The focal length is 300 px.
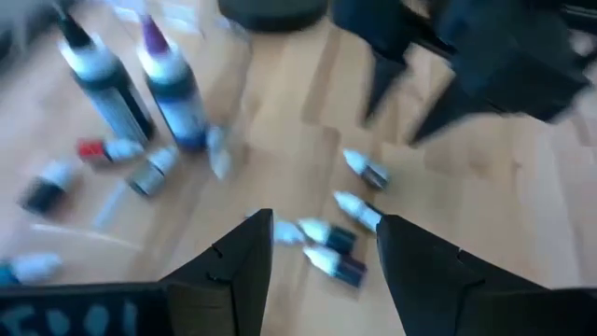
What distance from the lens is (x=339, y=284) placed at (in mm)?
232

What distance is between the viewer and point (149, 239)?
0.786 feet

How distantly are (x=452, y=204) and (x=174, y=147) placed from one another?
0.26 meters

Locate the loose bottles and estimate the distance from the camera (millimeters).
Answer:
[340,266], 224 millimeters

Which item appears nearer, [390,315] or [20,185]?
[390,315]

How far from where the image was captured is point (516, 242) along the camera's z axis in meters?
0.26

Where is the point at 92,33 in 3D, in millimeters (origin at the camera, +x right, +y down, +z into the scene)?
(-249, -165, 357)

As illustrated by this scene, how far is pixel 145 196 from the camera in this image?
0.26 metres

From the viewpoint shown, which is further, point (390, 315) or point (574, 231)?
point (574, 231)

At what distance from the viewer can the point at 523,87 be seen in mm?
154

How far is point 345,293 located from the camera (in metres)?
0.23

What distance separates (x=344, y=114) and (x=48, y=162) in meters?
0.28

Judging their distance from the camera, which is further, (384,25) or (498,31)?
(384,25)

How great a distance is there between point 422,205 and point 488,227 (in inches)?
2.35

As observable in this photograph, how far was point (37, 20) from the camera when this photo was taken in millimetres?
354

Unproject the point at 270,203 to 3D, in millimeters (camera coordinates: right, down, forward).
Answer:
(-27, 29, 262)

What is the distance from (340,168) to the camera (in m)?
0.28

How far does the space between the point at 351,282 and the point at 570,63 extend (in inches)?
7.16
